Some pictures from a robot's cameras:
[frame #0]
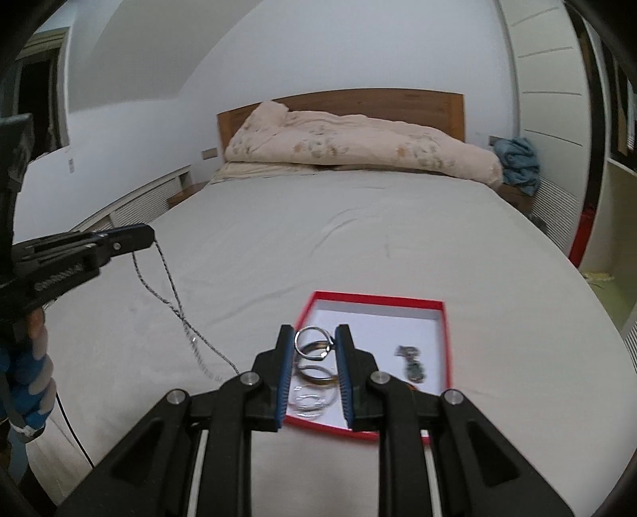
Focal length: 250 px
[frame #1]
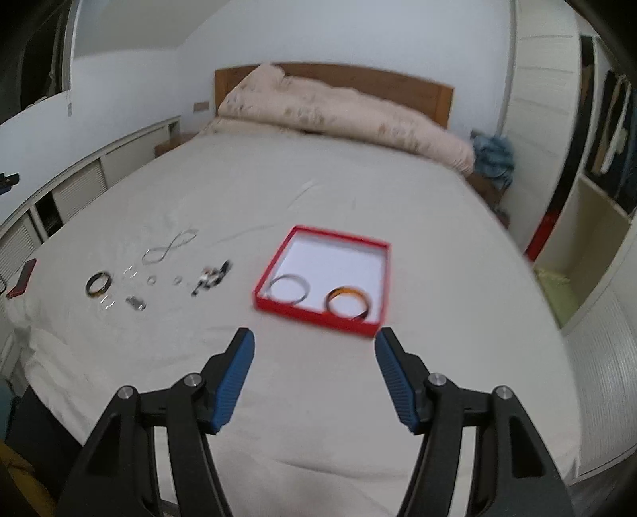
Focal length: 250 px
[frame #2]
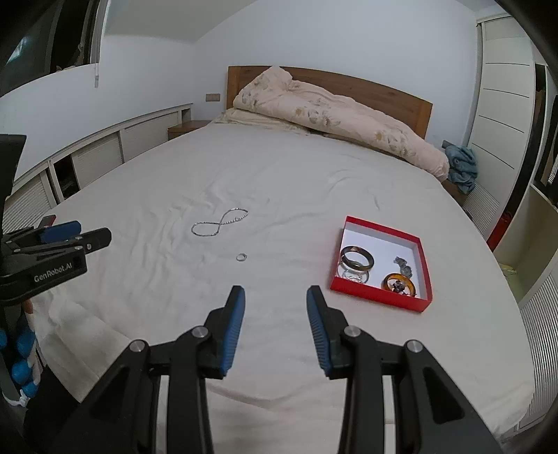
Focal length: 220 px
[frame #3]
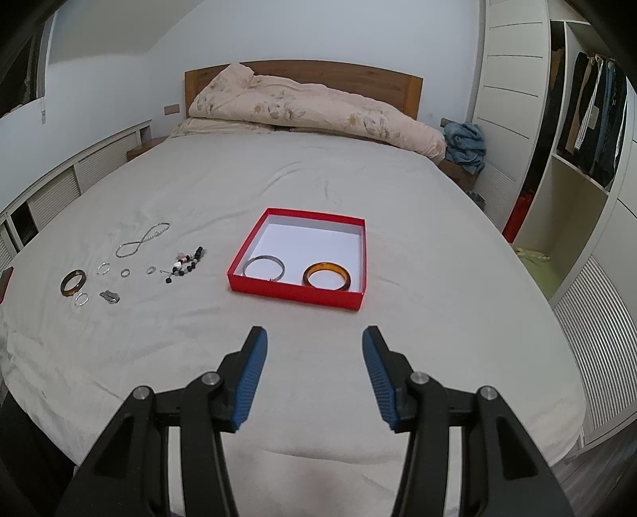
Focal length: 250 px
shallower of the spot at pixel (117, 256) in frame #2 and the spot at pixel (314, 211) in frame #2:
The spot at pixel (117, 256) in frame #2
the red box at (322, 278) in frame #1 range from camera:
45.6 cm
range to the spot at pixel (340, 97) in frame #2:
138.2 cm
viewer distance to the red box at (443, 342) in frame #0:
29.4 cm
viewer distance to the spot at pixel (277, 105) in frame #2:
132.8 cm
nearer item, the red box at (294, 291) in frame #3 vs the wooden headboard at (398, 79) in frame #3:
The red box
